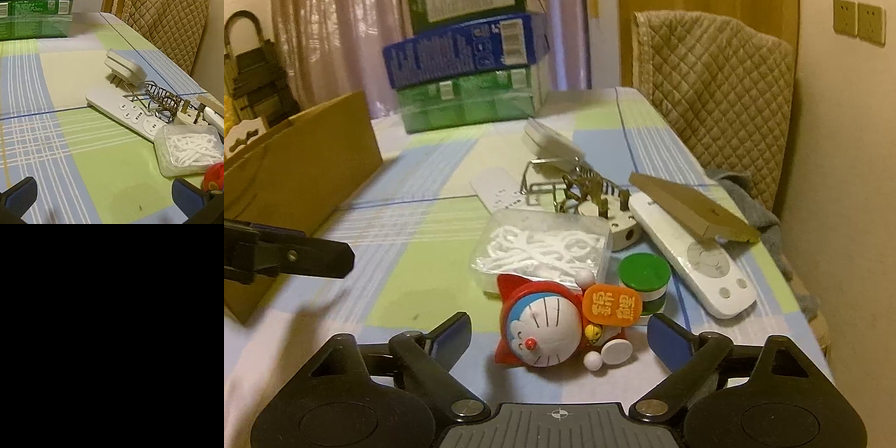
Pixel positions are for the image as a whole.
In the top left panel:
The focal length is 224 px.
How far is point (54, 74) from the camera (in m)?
0.365
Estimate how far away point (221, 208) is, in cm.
7.6
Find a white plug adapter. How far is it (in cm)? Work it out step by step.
Location: (124, 67)
Edge pixels: (106, 55), (144, 82)
Span in the image = √((144 − 106)² + (82 − 55)²) = 47 px
Physical span ≈ 7.6 cm
Depth = focal length × physical span / span in the image = 224 × 7.6 / 47 = 36.2 cm
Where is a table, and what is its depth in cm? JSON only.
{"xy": [27, 127], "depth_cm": 26.9}
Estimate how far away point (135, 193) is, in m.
0.227
